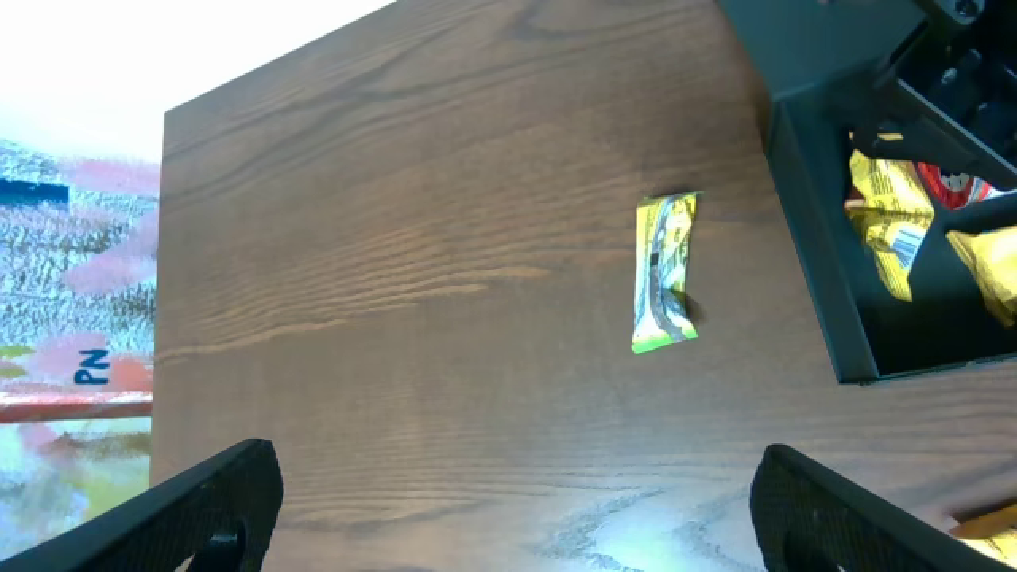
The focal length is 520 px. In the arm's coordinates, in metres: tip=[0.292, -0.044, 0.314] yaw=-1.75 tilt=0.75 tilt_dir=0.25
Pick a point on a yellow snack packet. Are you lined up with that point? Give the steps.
Yellow snack packet: at (887, 207)
Going straight down, the gripper lands at: (665, 416)
Error right in the picture ~ 0.153 m
Error up in the picture ~ 0.138 m
Picture right, in the arm's axes = (cos(yaw), sin(yaw)) = (cos(-1.75), sin(-1.75)) = (-0.178, -0.984)
Picture up, in the arm's axes = (-sin(yaw), cos(yaw)) = (0.984, -0.178)
Move = error right * picture right + error up * picture up = 0.153 * (-0.178, -0.984) + 0.138 * (0.984, -0.178) = (0.109, -0.175) m
New position = tip + move = (0.292, -0.044) + (0.109, -0.175) = (0.401, -0.219) m
Length of the move = sqrt(0.109**2 + (-0.175)**2) = 0.206 m
Lined up (within 0.02 m)? 0.206 >= 0.02, so no
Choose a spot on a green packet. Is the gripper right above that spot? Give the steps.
Green packet: at (665, 213)
Going straight down, the gripper lands at: (665, 416)
Error right in the picture ~ 0.010 m
Error up in the picture ~ 0.148 m
Picture right, in the arm's axes = (cos(yaw), sin(yaw)) = (cos(-1.75), sin(-1.75)) = (-0.178, -0.984)
Picture up, in the arm's axes = (-sin(yaw), cos(yaw)) = (0.984, -0.178)
Move = error right * picture right + error up * picture up = 0.010 * (-0.178, -0.984) + 0.148 * (0.984, -0.178) = (0.144, -0.036) m
New position = tip + move = (0.292, -0.044) + (0.144, -0.036) = (0.436, -0.080) m
Length of the move = sqrt(0.144**2 + (-0.036)**2) = 0.148 m
Lined up (within 0.02 m)? 0.148 >= 0.02, so no
